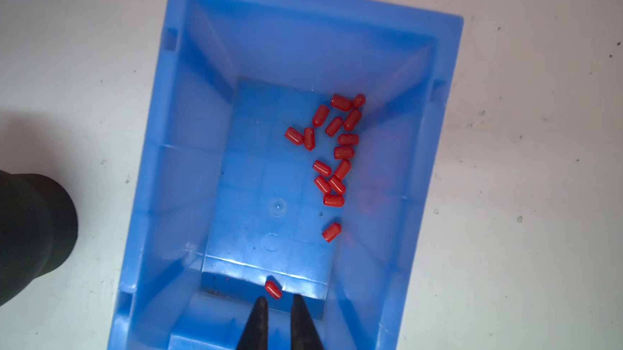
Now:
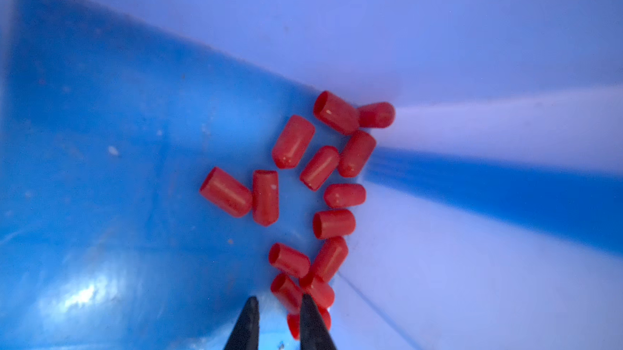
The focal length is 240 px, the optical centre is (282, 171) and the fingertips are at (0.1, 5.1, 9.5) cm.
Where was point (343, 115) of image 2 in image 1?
[342, 102]
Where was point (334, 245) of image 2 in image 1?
[343, 163]
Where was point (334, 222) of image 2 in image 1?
[341, 149]
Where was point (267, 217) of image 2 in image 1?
[309, 146]
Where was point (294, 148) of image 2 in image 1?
[319, 116]
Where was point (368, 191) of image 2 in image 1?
[358, 135]
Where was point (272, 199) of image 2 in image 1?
[310, 137]
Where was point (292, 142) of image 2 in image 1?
[317, 113]
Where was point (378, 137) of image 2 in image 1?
[361, 109]
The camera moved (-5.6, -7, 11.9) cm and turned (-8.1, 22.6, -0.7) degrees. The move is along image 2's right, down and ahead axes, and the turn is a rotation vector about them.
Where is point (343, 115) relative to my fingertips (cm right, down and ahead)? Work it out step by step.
In image 1: (342, 102)
Lens distortion: small
With the camera's turn undone = (342, 102) rotated by (8.1, -22.6, 0.7) degrees = (247, 65)
Disparity in x = 247 - 343 = -96 px
Pixels from centre = 247 - 282 = -35 px
Depth = (focal length · move right - pixels from centre · move ahead) / disparity = (240 · (-5.6) - (-35) · 11.9) / (-96) = (-1344 - (-416.5)) / (-96) = -927.5 / (-96) = 9.7 cm
Right of the camera ≈ 2.5 cm
Down from the camera ≈ -2.1 cm
From the fingertips = (right, down, depth) - fingertips = (2.5, -2.1, 9.7) - (0.1, 5.1, 9.5) = (2.4, -7.2, 0.2) cm
Between the fingers? no
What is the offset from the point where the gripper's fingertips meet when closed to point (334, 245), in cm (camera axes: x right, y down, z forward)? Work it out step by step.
In image 1: (343, 163)
Lens distortion: small
With the camera's turn undone = (343, 163) rotated by (8.1, -22.6, 0.7) degrees = (247, 129)
Disparity in y = 129 - 245 = -116 px
Pixels from centre = 129 - 171 = -42 px
Depth = (focal length · move down - pixels from centre · move ahead) / disparity = (240 · (-7) - (-42) · 11.9) / (-116) = (-1680 - (-499.8)) / (-116) = -1180.2 / (-116) = 10.2 cm
Right of the camera ≈ 2.2 cm
Down from the camera ≈ 2.9 cm
From the fingertips = (right, down, depth) - fingertips = (2.2, 2.9, 10.2) - (0.1, 5.1, 9.5) = (2.1, -2.2, 0.7) cm
Between the fingers? no
